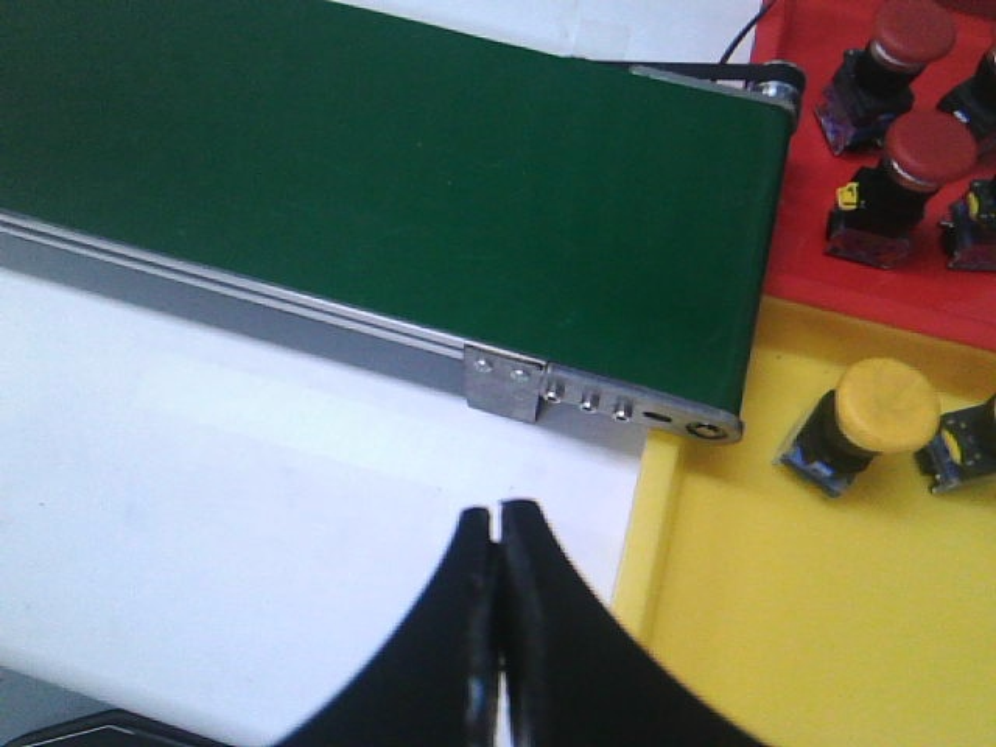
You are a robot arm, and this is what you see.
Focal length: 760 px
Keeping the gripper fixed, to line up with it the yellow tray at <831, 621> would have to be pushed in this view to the left.
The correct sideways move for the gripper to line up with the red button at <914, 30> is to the right.
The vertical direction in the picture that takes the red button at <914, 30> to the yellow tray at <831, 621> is down.
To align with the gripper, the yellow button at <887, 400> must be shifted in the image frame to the left.
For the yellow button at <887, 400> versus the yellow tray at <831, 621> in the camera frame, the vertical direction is up.
